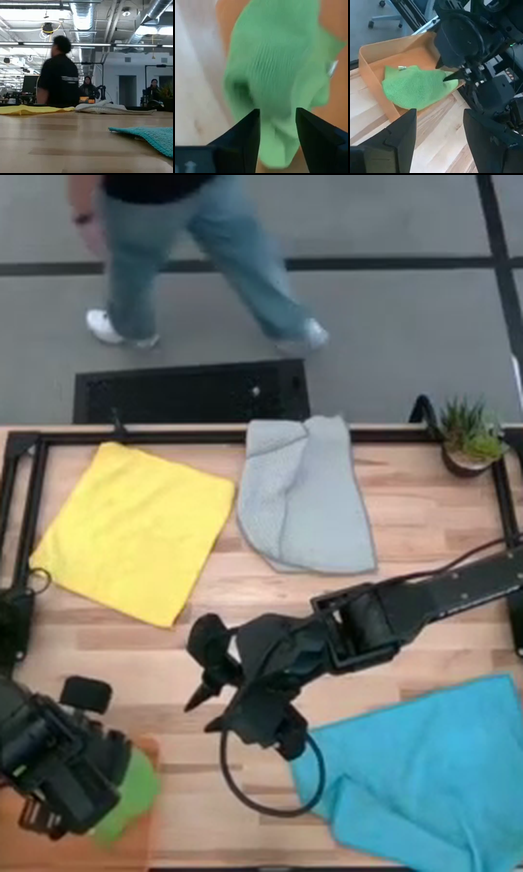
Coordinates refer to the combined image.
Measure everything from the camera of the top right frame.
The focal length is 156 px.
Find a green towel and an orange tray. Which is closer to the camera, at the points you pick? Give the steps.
Green towel: pixel (413, 86), depth ≈ 29.9 cm
Orange tray: pixel (375, 54), depth ≈ 37.5 cm
Depths: 29.9 < 37.5
Closer: green towel
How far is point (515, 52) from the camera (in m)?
0.75
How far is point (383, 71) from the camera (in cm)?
40.0
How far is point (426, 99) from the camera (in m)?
0.30
